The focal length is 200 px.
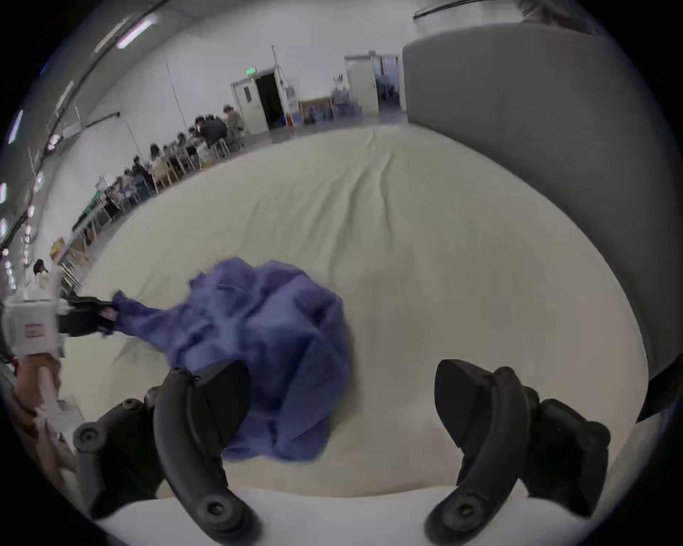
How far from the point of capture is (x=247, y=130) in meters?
4.860

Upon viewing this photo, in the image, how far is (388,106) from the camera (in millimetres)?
5532

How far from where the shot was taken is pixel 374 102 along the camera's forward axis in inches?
196.98

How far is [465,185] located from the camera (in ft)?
1.222

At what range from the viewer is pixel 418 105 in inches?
29.43

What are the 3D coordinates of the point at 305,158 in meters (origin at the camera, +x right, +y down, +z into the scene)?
(-0.125, -0.400, 0.622)

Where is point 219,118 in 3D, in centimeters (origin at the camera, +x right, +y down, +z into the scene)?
(-282.5, -360.3, 321.9)

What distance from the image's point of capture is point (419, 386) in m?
0.156

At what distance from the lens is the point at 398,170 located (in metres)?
0.444

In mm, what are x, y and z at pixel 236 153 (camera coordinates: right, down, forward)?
(-2536, -2916, 3915)

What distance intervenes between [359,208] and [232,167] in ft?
2.552

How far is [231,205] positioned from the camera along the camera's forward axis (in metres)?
0.458

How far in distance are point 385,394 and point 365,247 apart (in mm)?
189

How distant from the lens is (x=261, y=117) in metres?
4.932

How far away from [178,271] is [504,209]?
656 millimetres

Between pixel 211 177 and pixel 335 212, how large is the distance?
790 mm

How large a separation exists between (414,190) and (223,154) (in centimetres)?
526.2

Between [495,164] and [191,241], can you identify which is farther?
[495,164]

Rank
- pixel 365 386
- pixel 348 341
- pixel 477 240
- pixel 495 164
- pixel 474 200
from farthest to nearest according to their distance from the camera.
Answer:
1. pixel 495 164
2. pixel 474 200
3. pixel 477 240
4. pixel 348 341
5. pixel 365 386

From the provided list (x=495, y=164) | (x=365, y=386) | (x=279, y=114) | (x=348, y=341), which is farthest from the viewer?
(x=279, y=114)

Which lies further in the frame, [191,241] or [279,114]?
[279,114]

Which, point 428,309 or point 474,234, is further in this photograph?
point 474,234

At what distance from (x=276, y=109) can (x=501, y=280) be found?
7.695 m
